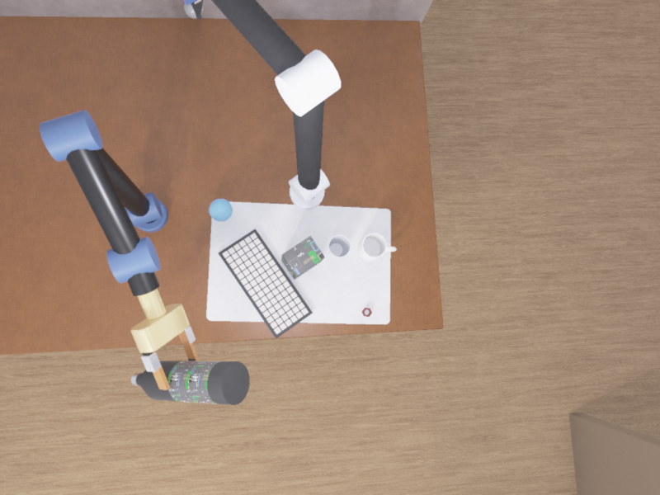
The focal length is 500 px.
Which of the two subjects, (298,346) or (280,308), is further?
(298,346)

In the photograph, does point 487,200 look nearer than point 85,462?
No

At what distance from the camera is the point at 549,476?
209.3 cm

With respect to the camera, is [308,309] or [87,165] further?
[308,309]

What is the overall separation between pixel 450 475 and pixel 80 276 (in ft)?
5.28

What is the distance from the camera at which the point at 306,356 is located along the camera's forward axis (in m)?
2.05

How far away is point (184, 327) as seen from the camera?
1.10m

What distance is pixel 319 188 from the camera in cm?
137.0

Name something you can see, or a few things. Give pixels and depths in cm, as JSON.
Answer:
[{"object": "bottle", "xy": [198, 382], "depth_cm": 103.4}, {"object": "ball", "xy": [220, 209], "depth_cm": 140.9}, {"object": "box", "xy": [302, 257], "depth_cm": 131.7}, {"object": "keyboard", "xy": [265, 283], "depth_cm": 144.9}]

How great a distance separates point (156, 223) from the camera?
55.83 inches

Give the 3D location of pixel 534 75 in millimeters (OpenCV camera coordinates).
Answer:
(949, -799, 2309)

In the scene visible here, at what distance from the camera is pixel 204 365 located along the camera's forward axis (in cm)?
105.7

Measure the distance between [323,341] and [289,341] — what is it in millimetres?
140

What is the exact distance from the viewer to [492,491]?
206.0 centimetres

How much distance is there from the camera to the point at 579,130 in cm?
229.9

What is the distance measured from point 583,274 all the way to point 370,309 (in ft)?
4.12

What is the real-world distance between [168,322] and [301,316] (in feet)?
1.52

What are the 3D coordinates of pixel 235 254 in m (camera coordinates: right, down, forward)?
(-0.275, 0.020, 1.447)
